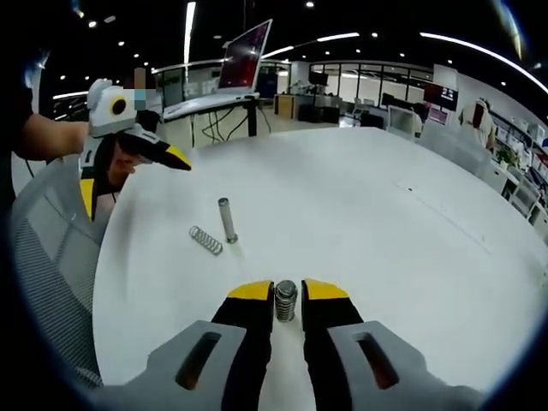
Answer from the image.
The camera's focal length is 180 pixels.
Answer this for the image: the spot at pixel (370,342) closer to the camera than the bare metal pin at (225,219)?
Yes.

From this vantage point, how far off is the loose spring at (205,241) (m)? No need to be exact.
0.21 m.

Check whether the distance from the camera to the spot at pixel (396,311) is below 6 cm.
No.

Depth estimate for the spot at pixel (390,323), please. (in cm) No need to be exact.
12 cm.

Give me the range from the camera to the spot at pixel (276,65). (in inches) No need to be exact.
183 in.

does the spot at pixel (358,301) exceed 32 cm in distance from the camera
No.

